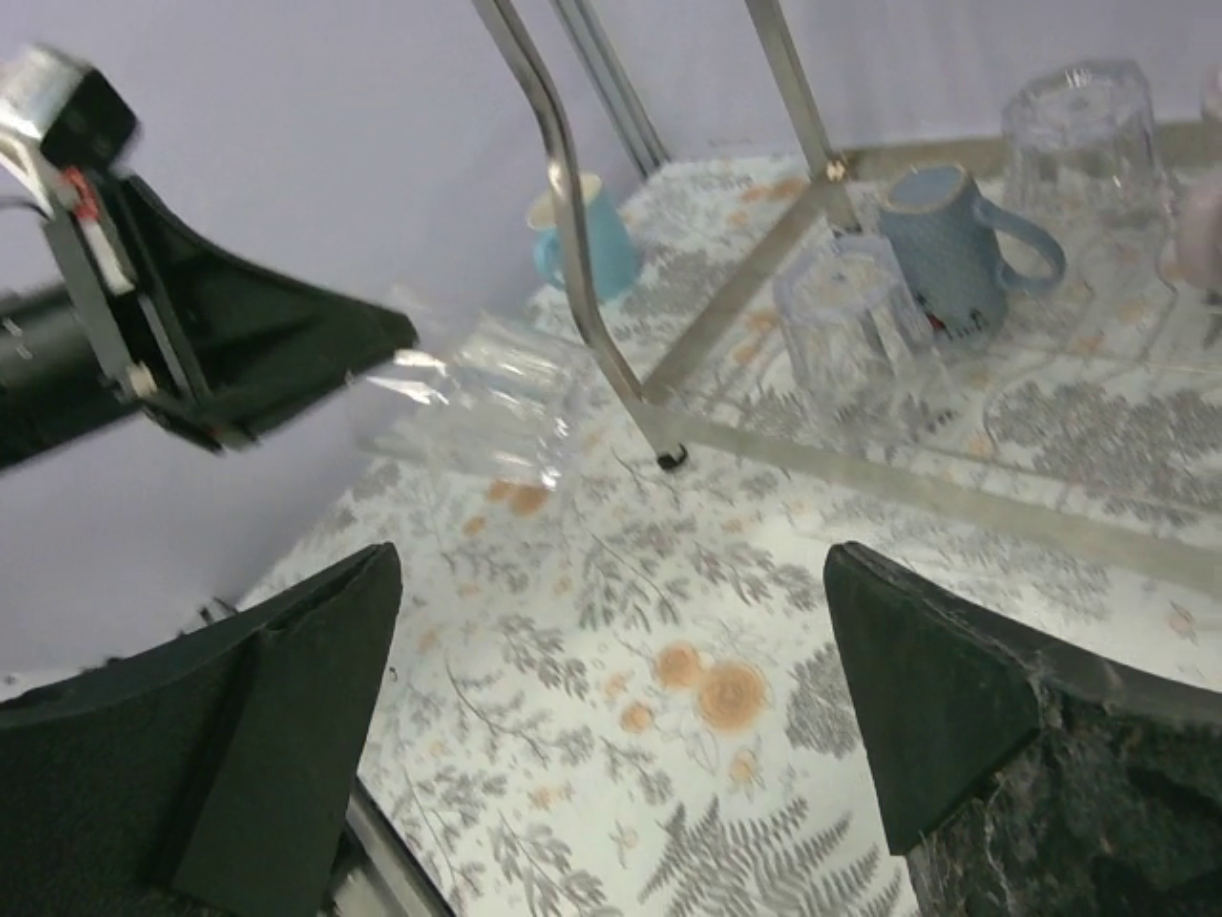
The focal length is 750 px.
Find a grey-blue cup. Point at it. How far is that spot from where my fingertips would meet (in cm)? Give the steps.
Where the fingertips would meet: pixel (614, 560), depth ≈ 14.9 cm
Grey-blue cup: pixel (940, 224), depth ≈ 38.8 cm
Ahead = object depth − fingertip depth = 38.8 − 14.9 = 23.9 cm
Right of the fingertips ≈ 16.9 cm
Down from the fingertips ≈ -14.6 cm
Straight-line distance = √(ahead² + right² + down²) = √(23.9² + 16.9² + (-14.6)²) = 32.7 cm
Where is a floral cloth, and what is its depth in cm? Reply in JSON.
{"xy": [613, 730], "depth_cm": 43.0}
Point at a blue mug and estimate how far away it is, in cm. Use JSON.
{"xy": [613, 256], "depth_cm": 73.0}
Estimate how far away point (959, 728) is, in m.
0.093
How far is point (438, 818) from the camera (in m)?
0.448
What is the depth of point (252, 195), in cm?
68.6
